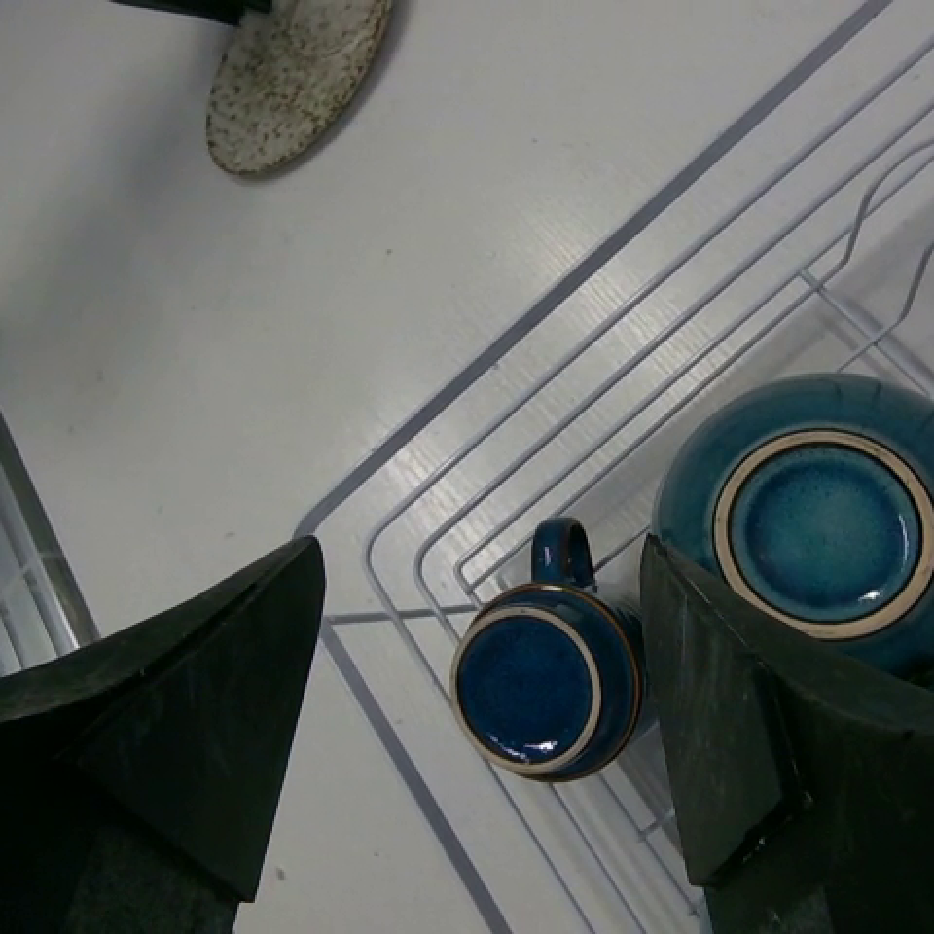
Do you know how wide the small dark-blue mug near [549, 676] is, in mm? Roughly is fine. I'd estimate 59 mm.
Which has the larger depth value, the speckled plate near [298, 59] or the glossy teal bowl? My answer is the speckled plate.
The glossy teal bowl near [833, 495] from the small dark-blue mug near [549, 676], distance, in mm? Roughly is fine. 99 mm or so.
